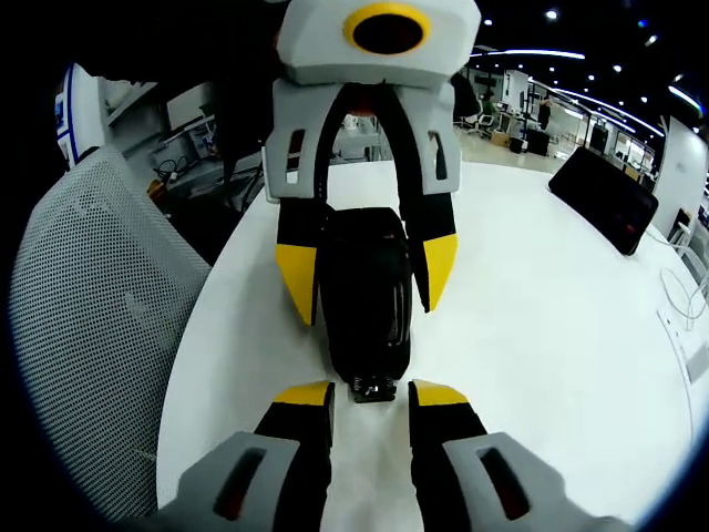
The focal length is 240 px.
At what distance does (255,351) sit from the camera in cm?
15.4

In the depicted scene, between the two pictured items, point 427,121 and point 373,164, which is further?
point 373,164

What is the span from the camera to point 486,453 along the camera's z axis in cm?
4.5

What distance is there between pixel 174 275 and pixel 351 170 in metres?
0.336

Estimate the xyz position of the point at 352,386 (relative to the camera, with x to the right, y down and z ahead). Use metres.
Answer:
(-0.007, 0.065, 0.122)

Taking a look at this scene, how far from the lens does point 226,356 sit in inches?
5.92

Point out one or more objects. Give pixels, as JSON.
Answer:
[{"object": "mesh chair", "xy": [101, 288]}]

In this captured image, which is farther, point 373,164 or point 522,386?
point 373,164

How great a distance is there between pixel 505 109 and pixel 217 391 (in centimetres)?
560.4

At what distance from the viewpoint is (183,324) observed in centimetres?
19.2

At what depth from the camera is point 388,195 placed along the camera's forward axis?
1.038 ft

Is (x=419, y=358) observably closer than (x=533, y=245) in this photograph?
Yes

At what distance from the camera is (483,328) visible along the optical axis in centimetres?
15.7

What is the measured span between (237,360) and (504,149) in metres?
4.703

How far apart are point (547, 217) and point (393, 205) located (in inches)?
9.55

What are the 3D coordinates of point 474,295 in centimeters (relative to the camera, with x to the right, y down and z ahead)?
(9.2, 2.0, 18.1)

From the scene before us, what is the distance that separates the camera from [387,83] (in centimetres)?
8.2

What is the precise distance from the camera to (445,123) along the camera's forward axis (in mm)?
97
